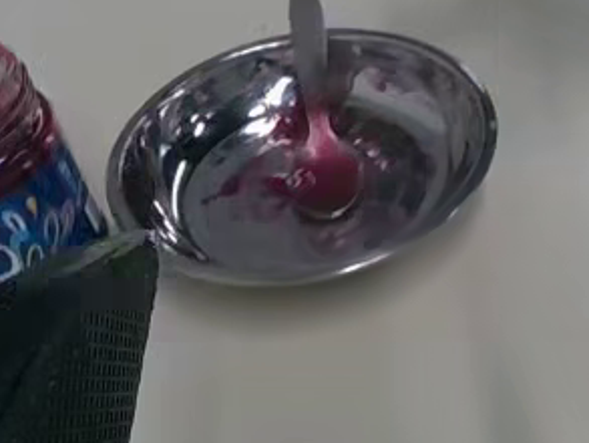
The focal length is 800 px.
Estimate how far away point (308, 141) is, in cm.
30.4
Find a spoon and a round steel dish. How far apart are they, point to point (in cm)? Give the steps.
Spoon: at (322, 182), depth ≈ 29.1 cm
Round steel dish: at (202, 156), depth ≈ 30.6 cm
Difference in the image plane ≈ 4.8 cm
Depth difference = 30.6 - 29.1 = 1.5 cm
Distance = √(difference in the image plane² + depth difference²) = √(4.8² + 1.5²) = 5.0 cm
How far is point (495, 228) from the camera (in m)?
0.279
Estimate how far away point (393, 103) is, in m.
0.316
